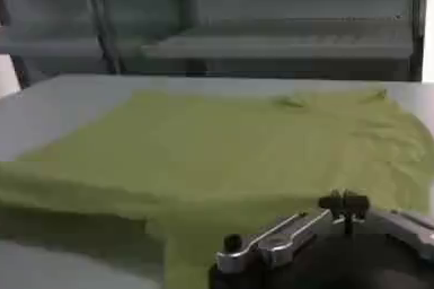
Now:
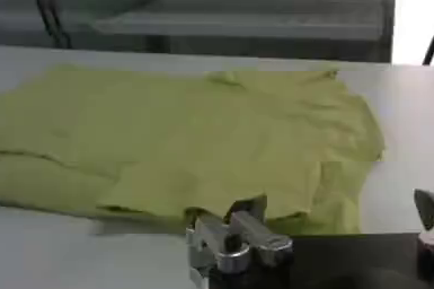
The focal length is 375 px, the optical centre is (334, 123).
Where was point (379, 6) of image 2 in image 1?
[407, 25]
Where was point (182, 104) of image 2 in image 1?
[255, 125]
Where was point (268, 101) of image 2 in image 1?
[330, 120]
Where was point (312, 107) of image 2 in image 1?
[371, 126]
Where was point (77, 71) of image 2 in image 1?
[154, 96]
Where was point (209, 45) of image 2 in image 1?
[243, 65]
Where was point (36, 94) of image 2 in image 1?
[127, 118]
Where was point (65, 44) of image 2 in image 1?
[119, 69]
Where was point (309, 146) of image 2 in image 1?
[377, 160]
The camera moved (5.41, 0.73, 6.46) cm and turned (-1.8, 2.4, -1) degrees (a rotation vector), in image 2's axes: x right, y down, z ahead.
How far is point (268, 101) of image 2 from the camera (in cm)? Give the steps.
In image 1: (330, 120)
Lens distortion: small
Without the rotation = (330, 120) rotated by (1.8, -2.4, 1) degrees = (314, 108)
Shift in x = 314 - 268 = 46 px
Pixels from centre = 314 - 334 = -20 px
Depth = (focal length · move right - pixels from centre · move ahead) / shift = (375 · 5.41 - (-20) · 6.46) / 46 = (2028.75 - (-129.2)) / 46 = 2157.95 / 46 = 46.9 cm
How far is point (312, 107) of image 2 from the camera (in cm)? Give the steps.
In image 1: (371, 126)
Lens distortion: small
Without the rotation = (371, 126) rotated by (1.8, -2.4, 1) degrees = (355, 115)
Shift in x = 355 - 312 = 43 px
Pixels from centre = 355 - 334 = 21 px
Depth = (focal length · move right - pixels from centre · move ahead) / shift = (375 · 5.41 - 21 · 6.46) / 43 = (2028.75 - 135.66) / 43 = 1893.09 / 43 = 44.0 cm
